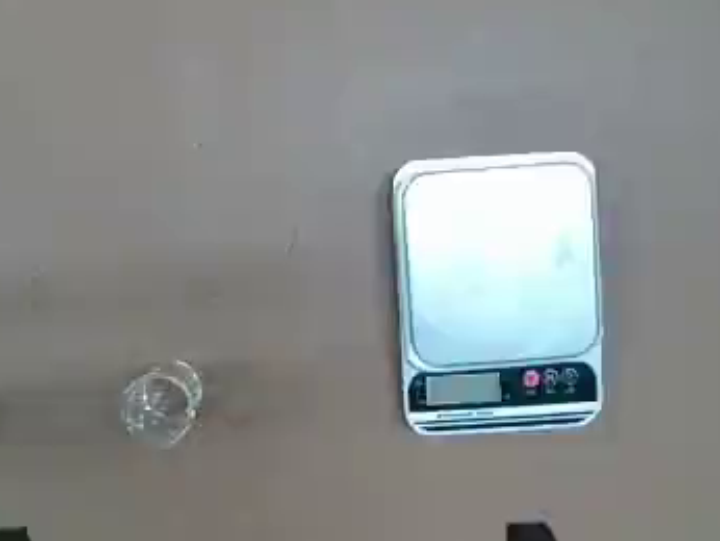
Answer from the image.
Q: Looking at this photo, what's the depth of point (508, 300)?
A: Approximately 581 millimetres
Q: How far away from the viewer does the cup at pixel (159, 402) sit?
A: Approximately 609 millimetres
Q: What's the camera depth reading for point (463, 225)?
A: Approximately 573 millimetres
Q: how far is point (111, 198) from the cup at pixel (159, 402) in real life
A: Approximately 158 millimetres
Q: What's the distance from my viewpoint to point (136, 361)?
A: Approximately 604 millimetres
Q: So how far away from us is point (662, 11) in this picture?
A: Approximately 595 millimetres
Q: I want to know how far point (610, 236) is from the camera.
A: Approximately 611 millimetres
